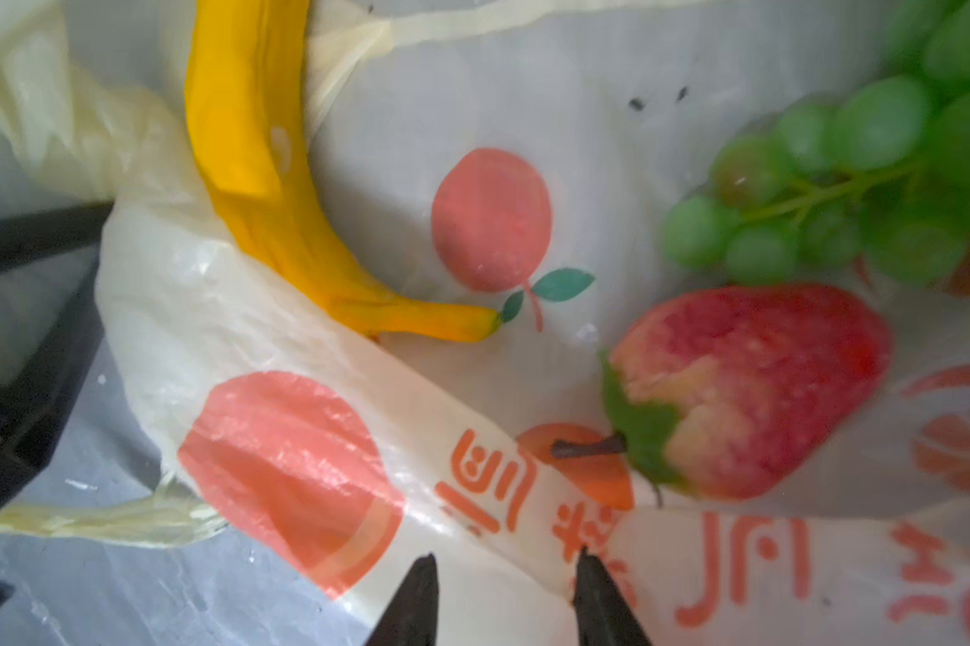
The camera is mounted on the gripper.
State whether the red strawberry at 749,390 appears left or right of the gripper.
The red strawberry at 749,390? right.
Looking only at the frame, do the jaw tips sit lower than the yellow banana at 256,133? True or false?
True.
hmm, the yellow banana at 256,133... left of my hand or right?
Pretty sure it's left.
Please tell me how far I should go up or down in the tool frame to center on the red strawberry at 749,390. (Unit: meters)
Move 0.035 meters up.
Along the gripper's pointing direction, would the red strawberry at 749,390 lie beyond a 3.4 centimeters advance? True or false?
false
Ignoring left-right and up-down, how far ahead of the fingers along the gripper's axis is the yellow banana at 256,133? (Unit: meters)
Estimated 0.078 meters.
